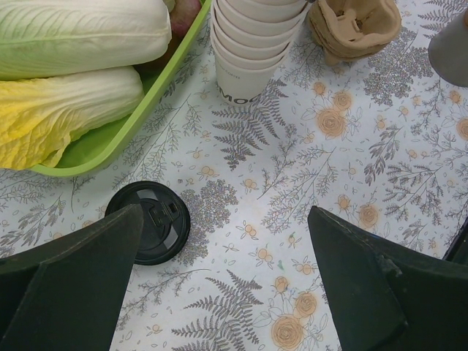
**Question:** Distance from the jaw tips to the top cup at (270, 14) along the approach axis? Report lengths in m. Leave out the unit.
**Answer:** 0.165

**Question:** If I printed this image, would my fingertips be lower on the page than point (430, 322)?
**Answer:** no

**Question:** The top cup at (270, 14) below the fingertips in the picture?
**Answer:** no

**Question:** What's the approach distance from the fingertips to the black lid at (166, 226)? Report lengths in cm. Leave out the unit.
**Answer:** 8.6

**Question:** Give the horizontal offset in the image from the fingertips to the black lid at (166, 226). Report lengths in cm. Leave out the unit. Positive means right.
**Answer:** -7.0

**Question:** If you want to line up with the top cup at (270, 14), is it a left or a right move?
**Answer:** right

